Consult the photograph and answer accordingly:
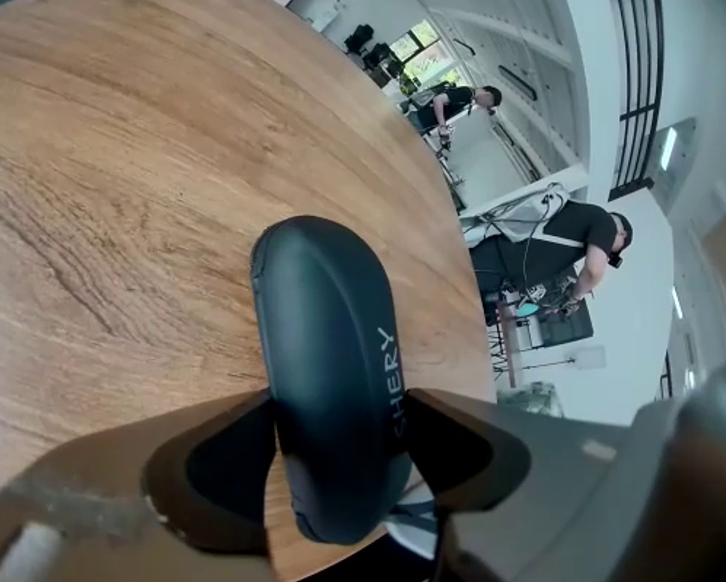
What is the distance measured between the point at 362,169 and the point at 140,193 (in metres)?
0.232

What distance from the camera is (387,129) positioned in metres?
0.390

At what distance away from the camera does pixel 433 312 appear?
294 mm

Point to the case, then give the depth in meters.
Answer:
(319, 337), 0.089 meters

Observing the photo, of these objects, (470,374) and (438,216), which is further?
(438,216)

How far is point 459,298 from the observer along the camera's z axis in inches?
15.91

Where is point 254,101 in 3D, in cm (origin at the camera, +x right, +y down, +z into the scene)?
(-9.2, -17.0, 14.4)

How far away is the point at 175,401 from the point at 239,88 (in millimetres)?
242

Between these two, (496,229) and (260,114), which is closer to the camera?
(260,114)

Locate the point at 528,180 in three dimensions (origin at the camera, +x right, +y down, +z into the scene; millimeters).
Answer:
(2885, -1835, 3143)

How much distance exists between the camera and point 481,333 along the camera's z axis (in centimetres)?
47.7

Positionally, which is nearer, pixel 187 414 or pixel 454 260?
pixel 187 414

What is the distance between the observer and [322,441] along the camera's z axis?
0.281 ft

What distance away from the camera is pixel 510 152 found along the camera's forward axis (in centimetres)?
321.9

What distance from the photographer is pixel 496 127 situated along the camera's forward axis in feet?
10.714

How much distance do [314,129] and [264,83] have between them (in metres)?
0.072

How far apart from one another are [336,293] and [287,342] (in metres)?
0.029

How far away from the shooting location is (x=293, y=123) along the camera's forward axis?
17.7 centimetres
